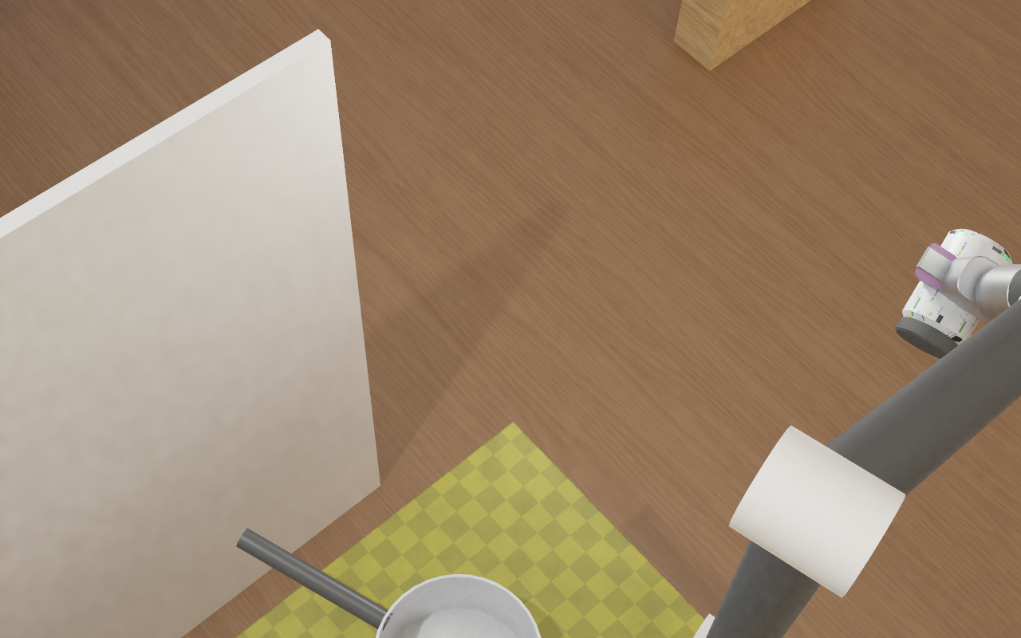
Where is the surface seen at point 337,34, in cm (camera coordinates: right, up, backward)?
(-37.0, 60.7, -286.7)

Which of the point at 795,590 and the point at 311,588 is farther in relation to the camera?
the point at 311,588

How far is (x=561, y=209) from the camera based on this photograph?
265.4 cm

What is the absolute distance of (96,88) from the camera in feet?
9.081

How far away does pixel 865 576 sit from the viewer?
7.497 feet

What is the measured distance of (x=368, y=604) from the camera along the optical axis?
1.358 m

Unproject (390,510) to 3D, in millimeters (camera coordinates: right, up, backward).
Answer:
(-207, -330, -2314)

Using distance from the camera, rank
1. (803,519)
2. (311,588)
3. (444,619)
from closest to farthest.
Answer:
(803,519) → (311,588) → (444,619)

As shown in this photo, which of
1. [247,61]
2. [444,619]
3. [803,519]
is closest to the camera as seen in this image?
[803,519]

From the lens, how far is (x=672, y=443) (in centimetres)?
240.0

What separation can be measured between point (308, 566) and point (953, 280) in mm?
686

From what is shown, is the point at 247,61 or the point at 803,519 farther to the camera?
the point at 247,61

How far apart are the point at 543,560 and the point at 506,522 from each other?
60mm

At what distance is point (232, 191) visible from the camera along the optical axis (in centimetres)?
143.9

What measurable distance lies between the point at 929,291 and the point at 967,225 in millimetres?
1477

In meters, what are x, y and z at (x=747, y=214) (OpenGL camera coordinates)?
(0.469, 0.206, -2.664)

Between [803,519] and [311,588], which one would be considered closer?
[803,519]

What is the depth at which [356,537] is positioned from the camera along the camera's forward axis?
2.287 metres

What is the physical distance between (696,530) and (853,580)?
5.135 ft

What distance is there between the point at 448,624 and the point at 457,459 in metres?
0.926

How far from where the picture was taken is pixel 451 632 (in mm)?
1441

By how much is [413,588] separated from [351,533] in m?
0.940

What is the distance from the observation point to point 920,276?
4.098 ft
